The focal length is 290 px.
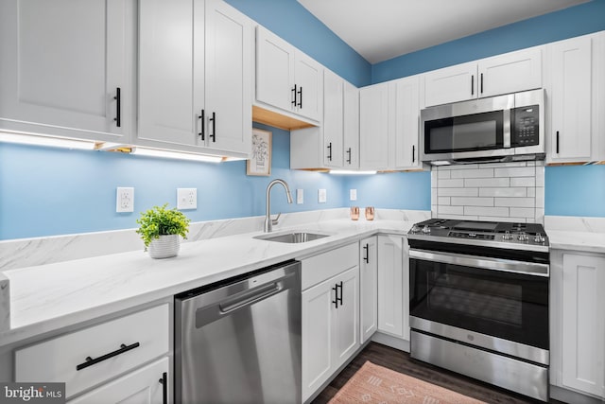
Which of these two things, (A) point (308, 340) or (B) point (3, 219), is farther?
(A) point (308, 340)

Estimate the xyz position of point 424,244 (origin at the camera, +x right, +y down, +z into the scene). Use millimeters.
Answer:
(868, 302, 2088)

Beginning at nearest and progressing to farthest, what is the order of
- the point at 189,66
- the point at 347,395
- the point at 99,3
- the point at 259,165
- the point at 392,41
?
1. the point at 99,3
2. the point at 189,66
3. the point at 347,395
4. the point at 259,165
5. the point at 392,41

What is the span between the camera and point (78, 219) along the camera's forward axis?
1293 mm

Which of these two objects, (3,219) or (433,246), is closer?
(3,219)

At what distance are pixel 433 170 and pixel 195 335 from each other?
2.47 meters

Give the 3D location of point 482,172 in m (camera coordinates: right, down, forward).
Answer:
(1.54, -0.25, 2.52)

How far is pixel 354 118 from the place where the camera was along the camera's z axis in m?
2.79

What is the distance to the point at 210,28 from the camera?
4.82 feet

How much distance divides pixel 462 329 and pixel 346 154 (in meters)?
1.61

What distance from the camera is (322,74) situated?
7.61ft

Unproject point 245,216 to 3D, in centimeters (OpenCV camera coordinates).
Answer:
(-40, 10, 207)

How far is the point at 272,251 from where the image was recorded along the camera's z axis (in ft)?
4.82

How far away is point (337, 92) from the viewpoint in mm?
2531

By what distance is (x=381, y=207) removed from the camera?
3.08 meters

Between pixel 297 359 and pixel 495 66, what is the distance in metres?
2.45

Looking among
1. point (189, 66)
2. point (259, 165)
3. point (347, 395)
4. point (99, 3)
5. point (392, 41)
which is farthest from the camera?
point (392, 41)

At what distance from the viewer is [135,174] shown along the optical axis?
148cm

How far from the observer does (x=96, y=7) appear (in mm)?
1084

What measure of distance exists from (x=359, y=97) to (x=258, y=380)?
2.48 m

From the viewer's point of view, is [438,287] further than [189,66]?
Yes

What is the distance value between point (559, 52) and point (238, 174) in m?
2.34

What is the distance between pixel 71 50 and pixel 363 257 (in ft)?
6.45
